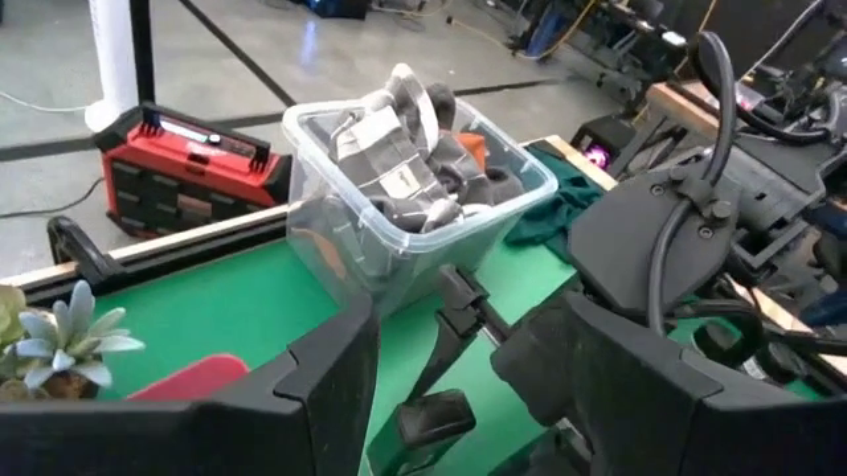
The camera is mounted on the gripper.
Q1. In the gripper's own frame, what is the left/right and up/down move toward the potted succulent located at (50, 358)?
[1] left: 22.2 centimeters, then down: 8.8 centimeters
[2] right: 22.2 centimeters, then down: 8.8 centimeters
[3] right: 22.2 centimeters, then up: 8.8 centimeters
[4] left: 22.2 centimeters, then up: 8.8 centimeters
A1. 1

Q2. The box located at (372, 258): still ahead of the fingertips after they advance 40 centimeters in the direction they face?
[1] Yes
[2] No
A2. 2

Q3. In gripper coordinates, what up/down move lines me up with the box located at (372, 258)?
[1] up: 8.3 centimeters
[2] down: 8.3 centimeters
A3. 2

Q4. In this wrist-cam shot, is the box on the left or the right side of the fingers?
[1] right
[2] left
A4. 2

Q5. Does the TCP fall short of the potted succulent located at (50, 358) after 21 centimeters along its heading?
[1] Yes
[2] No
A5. 2

